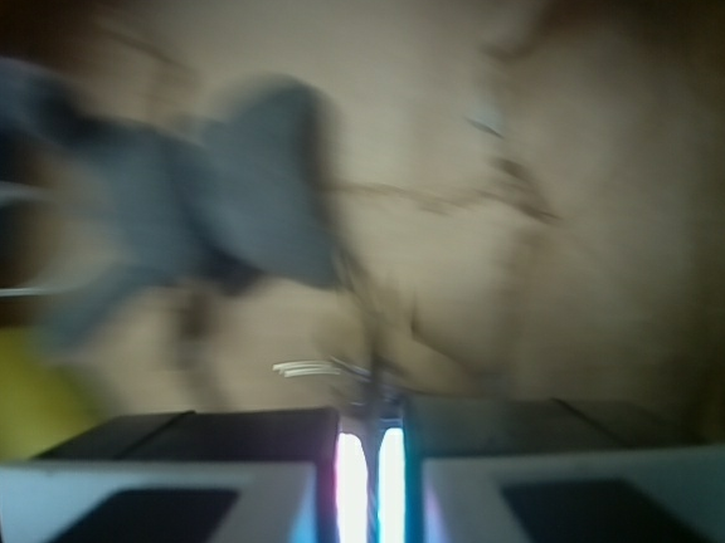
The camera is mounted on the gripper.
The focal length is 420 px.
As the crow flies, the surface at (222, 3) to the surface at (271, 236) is 3.2 in.
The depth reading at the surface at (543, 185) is 5.0 in.
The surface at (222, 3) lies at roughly 5.1 in from the camera.
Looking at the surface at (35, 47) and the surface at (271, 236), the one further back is the surface at (35, 47).
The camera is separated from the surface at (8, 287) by 5.5 in.
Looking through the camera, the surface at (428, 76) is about 5.0 in away.
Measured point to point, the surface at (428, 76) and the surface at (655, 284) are 3.7 in apart.
